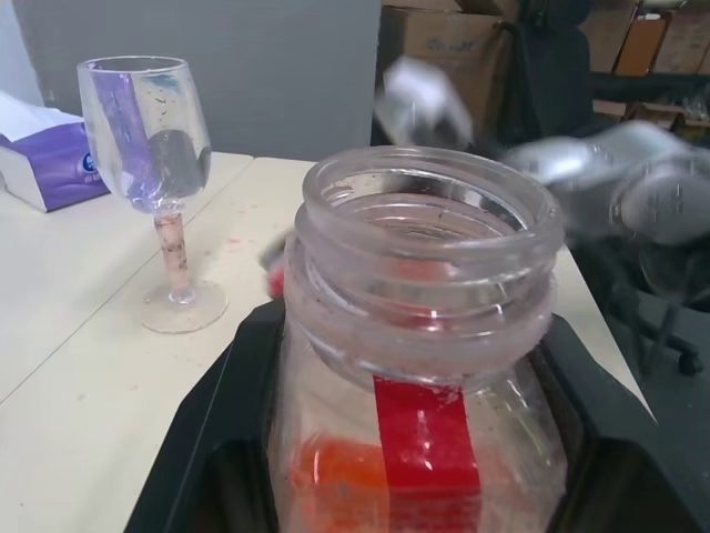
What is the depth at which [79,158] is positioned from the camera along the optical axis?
46.1cm

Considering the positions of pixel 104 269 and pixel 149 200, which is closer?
pixel 149 200

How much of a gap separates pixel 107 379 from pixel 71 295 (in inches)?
4.20

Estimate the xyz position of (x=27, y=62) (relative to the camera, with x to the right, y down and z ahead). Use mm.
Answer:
(-526, -324, 686)

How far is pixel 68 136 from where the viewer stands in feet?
1.512

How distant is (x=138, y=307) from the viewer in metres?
0.336

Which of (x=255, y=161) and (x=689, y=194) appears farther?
(x=255, y=161)

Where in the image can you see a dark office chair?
[663,337]

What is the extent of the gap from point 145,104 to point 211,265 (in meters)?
0.177

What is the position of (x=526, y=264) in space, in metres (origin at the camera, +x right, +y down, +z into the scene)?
(0.024, 0.000, 0.062)

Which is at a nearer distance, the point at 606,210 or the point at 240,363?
the point at 240,363

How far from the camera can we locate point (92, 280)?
36.2cm

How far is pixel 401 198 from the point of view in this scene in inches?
3.33

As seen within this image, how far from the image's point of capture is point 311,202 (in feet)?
0.213

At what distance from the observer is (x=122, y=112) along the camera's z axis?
0.229 meters

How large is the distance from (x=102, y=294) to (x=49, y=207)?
0.180m

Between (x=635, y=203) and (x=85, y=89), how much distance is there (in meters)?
0.309

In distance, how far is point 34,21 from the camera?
0.664 meters
